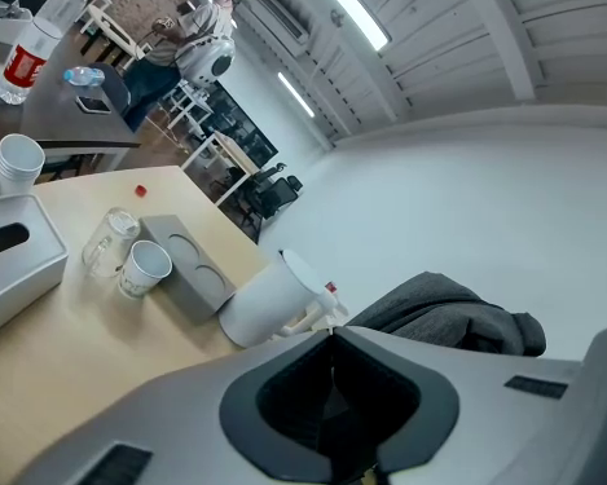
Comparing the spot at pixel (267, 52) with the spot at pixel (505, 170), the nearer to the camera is the spot at pixel (505, 170).
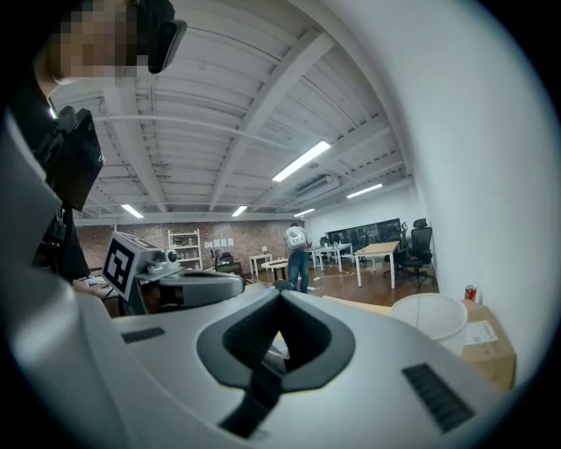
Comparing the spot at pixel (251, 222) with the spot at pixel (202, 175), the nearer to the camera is the spot at pixel (202, 175).
